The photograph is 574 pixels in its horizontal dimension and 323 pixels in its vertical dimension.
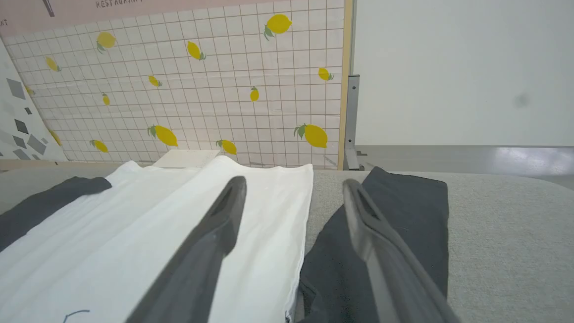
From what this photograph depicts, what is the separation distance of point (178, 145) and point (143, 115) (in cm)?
17.1

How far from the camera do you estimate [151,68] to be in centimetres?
83.4

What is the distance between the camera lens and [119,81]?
0.878 metres

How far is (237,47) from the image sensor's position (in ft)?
2.488

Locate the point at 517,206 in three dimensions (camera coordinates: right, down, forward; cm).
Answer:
(27.2, 5.3, 28.1)

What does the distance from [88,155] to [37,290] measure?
43.89 inches

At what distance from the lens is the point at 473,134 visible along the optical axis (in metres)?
0.946

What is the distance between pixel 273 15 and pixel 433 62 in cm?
57.2

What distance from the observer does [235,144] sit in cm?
93.6

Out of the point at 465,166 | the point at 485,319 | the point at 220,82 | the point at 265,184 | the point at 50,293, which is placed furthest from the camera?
the point at 465,166

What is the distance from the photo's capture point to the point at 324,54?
0.730 m

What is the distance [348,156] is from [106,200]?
79.4 cm

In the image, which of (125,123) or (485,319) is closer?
(485,319)

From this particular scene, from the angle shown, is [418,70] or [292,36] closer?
[292,36]

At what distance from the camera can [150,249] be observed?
0.250m

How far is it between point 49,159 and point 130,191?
4.022 feet

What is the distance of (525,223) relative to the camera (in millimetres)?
255

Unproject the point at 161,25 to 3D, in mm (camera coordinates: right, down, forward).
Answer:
(-395, -430, 757)

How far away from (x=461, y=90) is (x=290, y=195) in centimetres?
88.6

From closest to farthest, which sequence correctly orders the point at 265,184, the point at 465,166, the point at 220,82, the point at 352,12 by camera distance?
the point at 265,184
the point at 352,12
the point at 220,82
the point at 465,166

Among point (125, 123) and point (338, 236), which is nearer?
point (338, 236)

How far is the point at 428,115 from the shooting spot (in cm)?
93.7

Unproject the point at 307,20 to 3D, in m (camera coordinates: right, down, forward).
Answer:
(0.059, -0.402, 0.694)
